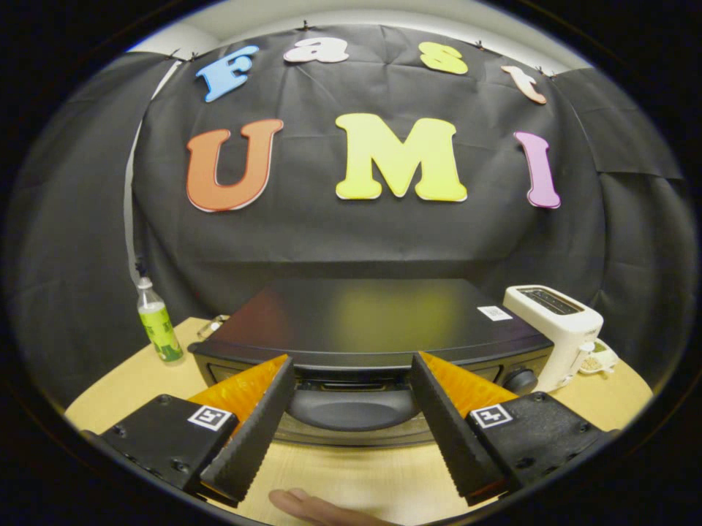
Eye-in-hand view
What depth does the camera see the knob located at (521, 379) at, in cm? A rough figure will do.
15 centimeters
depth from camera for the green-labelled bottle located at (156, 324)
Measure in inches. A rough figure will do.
13 inches
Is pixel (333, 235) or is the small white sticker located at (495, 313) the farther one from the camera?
pixel (333, 235)
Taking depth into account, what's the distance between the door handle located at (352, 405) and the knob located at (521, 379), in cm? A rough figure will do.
16 centimeters
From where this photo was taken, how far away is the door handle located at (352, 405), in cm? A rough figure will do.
13 centimeters
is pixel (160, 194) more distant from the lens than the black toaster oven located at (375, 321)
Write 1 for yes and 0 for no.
1
